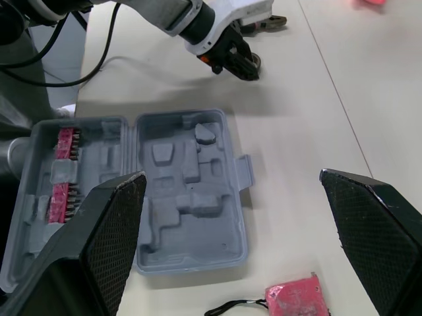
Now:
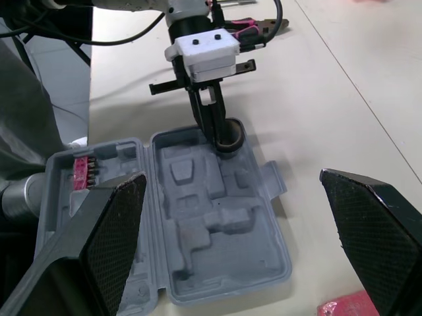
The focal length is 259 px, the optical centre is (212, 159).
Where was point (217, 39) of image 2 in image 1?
moved
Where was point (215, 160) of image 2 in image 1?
[195, 147]
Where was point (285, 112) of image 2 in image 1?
[267, 109]
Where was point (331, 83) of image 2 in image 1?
[316, 87]
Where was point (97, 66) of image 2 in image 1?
[92, 37]
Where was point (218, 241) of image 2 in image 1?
[186, 222]
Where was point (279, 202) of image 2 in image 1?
[248, 193]
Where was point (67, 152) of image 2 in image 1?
[54, 121]
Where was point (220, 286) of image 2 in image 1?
[182, 262]
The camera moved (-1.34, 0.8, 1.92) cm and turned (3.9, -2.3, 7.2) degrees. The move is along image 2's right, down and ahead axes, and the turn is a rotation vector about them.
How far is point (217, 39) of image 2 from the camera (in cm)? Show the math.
In image 1: it moved, so can't triangulate
Depth by eye ≈ 22.0 cm
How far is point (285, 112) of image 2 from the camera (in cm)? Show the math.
In image 1: (267, 109)
Lens distortion: small
Corrected for the turn = (267, 109) rotated by (-3.9, 2.3, -7.2) degrees = (272, 120)
Parallax in x = 272 - 285 = -13 px
Pixels from centre = 272 - 212 = 60 px
Depth = (focal length * move right - pixels from centre * move ahead) / parallax = (259 * (-1.34) - 60 * 1.92) / (-13) = (-347.06 - 115.2) / (-13) = -462.26 / (-13) = 35.6 cm
